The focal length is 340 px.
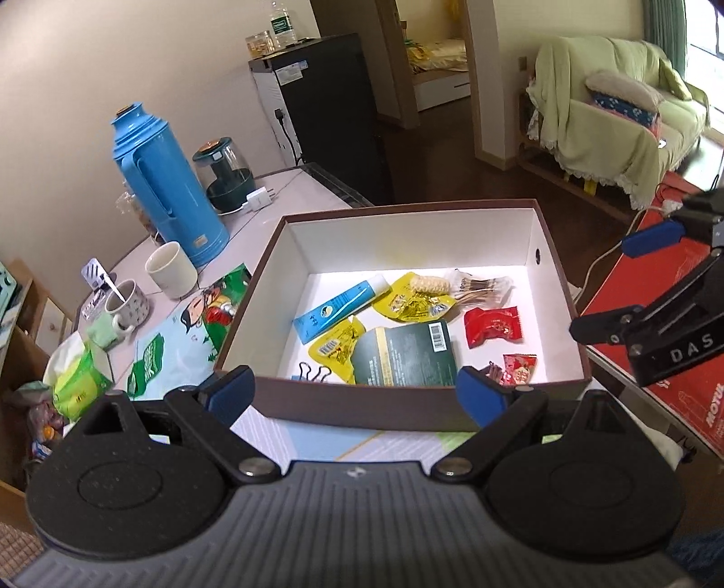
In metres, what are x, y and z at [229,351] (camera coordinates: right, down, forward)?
(-0.131, 0.065, 0.329)

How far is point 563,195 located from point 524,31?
3.350 feet

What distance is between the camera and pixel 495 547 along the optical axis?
3.7 centimetres

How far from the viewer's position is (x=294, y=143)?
97.8 cm

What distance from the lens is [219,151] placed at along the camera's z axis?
66.3 cm

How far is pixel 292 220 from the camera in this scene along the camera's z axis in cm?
46.2

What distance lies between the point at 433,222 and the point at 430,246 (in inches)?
1.71

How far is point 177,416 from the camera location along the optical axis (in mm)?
77

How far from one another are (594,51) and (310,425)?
237.3cm

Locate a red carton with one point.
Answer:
(647, 283)

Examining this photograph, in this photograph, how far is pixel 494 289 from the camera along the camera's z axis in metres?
0.401

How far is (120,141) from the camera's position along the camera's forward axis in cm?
44.9

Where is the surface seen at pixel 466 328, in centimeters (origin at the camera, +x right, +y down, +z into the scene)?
(13.7, 5.0, 40.2)

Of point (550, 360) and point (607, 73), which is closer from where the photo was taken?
point (550, 360)

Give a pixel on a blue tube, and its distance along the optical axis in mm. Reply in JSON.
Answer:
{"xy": [340, 305], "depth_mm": 457}

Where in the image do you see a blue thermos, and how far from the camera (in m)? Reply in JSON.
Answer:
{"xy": [163, 180], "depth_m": 0.514}

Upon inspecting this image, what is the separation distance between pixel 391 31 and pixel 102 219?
2.371m

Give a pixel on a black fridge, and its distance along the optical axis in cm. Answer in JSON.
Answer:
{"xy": [326, 99], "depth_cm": 90.1}

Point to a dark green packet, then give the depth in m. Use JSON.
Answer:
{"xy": [404, 353], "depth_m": 0.361}

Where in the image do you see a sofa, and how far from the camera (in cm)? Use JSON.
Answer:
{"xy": [610, 113], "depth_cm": 113.1}

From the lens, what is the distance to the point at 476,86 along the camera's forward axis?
67.28 inches

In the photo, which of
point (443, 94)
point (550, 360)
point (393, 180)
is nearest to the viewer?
point (550, 360)

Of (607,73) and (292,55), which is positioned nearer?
(292,55)
